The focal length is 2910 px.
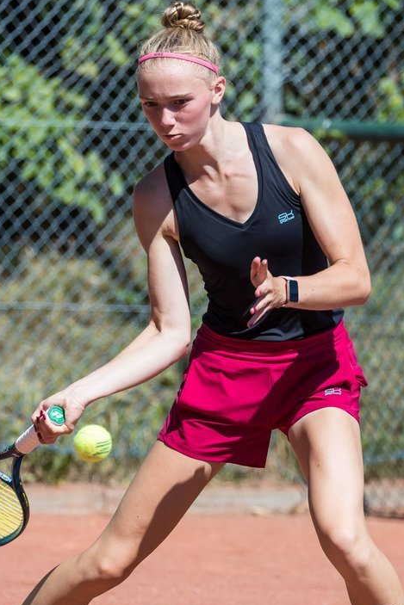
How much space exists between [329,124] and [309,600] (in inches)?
157

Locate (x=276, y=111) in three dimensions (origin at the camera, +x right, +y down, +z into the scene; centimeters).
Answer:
(40, -104, 1583)

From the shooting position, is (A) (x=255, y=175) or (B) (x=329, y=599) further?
(B) (x=329, y=599)

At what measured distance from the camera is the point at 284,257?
7.82m

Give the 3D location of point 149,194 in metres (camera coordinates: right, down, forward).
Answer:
(-0.14, -0.29, 7.89)

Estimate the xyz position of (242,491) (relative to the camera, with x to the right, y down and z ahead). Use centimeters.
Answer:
(22, 101, 1551)

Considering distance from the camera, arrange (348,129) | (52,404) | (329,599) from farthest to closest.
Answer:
(348,129)
(329,599)
(52,404)

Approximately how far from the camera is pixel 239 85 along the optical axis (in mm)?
16689

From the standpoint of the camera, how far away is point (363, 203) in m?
16.8

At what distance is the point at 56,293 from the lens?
55.4 feet

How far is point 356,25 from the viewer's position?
17636 millimetres

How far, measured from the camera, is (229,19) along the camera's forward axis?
1671 cm

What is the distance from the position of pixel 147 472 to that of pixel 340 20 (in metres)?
9.70

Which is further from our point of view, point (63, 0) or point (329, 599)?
point (63, 0)

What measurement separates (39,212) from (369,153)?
1.94 m

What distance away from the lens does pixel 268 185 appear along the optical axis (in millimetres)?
7714

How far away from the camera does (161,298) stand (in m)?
7.93

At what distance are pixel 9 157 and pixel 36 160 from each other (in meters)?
0.15

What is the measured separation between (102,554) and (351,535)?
758 mm

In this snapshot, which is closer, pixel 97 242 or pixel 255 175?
pixel 255 175

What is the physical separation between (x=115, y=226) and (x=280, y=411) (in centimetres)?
942

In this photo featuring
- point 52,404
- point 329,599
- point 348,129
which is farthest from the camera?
point 348,129

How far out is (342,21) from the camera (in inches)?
681
